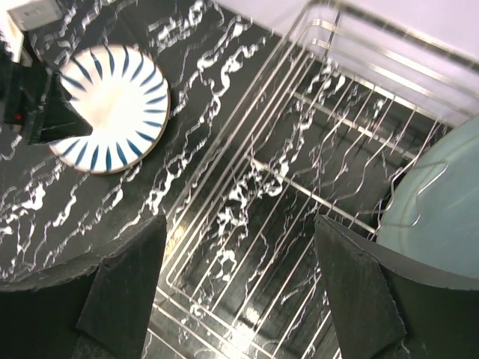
So in this shot, is the rack located at (363, 116) right or left of the striped plate located at (117, 87)?
Answer: right
Does a forward translation of 100 mm carry the gripper's fingertips past the point level with the rack located at (363, 116)? Return a boolean.
Answer: false
